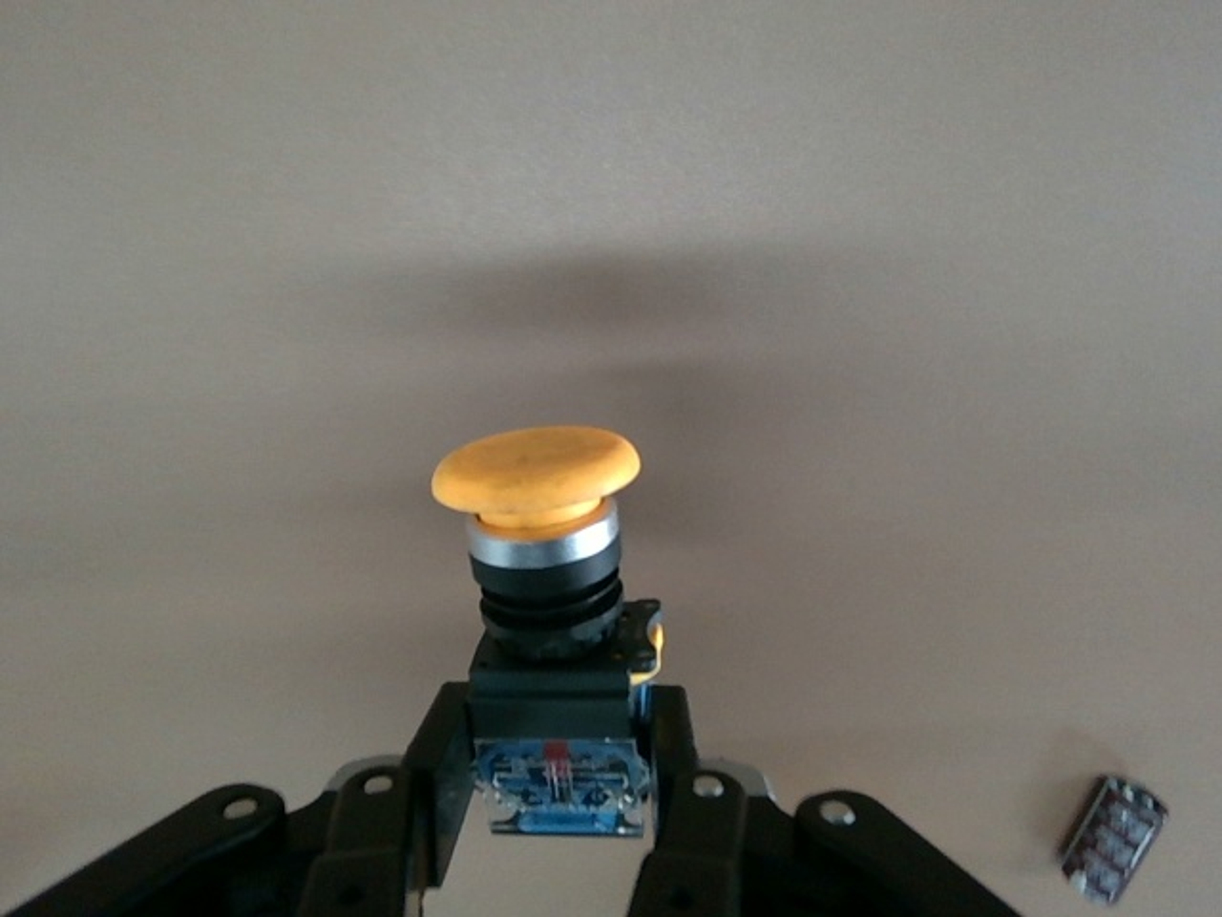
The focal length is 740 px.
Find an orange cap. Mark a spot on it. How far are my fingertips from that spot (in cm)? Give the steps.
Where the fingertips would meet: at (567, 730), depth ≈ 16.4 cm
Orange cap: at (535, 474), depth ≈ 13.6 cm
Ahead = object depth - fingertip depth = 13.6 - 16.4 = -2.8 cm
Right of the fingertips ≈ -0.4 cm
Down from the fingertips ≈ -5.7 cm
Distance = sqrt(ahead^2 + right^2 + down^2) = sqrt((-2.8)^2 + (-0.4)^2 + (-5.7)^2) = 6.4 cm
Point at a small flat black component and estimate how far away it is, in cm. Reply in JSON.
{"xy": [1114, 835], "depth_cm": 39.1}
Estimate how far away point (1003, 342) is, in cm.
33.0
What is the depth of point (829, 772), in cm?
39.9
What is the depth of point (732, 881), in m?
0.091
